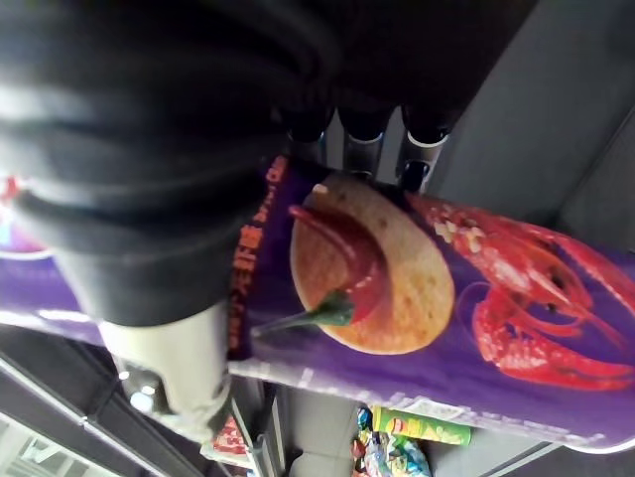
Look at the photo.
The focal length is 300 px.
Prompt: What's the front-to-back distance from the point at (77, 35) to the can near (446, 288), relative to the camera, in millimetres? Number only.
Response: 58

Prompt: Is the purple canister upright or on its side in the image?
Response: It appears on its side in the image.

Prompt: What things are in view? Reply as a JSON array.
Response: ["purple canister", "black and white gripper finger", "green and yellow canister", "shiny colourful packets", "red package"]

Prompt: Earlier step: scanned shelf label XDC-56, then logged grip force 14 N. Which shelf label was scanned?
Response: XDC-56

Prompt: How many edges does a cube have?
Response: 12 edges

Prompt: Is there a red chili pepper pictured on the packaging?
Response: Yes, there is.

